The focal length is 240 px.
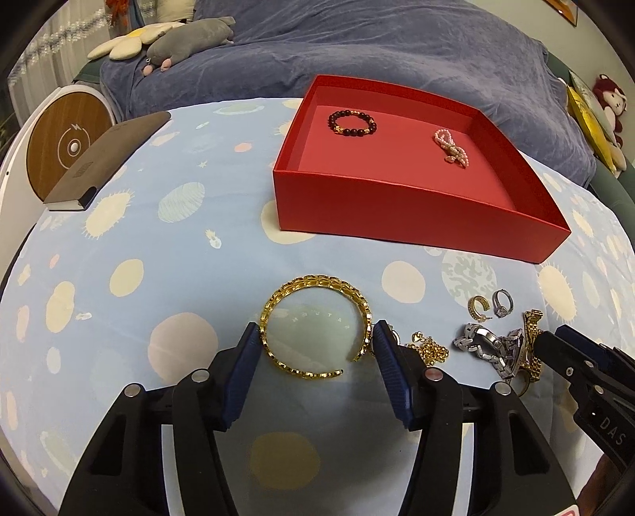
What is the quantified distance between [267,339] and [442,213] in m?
0.126

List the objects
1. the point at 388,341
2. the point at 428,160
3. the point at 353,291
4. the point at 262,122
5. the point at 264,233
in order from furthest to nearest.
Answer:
the point at 262,122 → the point at 428,160 → the point at 264,233 → the point at 353,291 → the point at 388,341

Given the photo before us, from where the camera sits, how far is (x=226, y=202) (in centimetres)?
18.2

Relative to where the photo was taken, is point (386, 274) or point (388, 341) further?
point (386, 274)

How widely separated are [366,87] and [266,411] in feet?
1.164

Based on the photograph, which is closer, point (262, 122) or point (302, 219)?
point (302, 219)

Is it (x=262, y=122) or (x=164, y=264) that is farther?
(x=262, y=122)

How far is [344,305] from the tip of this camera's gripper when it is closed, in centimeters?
2.1

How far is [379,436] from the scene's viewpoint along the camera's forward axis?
0.101 m

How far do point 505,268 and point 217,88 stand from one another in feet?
2.908

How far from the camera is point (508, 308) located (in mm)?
140

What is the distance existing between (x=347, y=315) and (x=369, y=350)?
0.93 inches

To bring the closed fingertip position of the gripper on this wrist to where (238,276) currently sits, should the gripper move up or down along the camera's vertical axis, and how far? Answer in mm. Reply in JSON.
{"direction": "up", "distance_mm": 29}

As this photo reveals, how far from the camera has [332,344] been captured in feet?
0.418

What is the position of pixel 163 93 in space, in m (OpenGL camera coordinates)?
(-0.566, 0.633, -0.593)

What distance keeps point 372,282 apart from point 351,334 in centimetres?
3.6

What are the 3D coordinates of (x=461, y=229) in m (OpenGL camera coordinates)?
(0.096, 0.025, -0.145)

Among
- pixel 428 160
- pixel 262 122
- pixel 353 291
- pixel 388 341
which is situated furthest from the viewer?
pixel 262 122

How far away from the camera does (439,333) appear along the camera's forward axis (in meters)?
0.131

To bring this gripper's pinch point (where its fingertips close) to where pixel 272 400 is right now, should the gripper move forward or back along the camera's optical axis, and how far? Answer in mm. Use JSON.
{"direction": "back", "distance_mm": 21}

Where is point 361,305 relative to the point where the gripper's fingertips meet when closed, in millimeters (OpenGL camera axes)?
(24, 13, -5)

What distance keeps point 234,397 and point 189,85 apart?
94.1cm

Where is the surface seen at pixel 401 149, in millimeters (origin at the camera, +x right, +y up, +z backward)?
(90, 126, -234)

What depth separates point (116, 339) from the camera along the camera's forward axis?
11.7cm

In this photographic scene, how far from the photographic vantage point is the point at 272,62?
56.0cm

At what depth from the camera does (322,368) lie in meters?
0.120

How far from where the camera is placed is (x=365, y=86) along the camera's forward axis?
10.08 inches
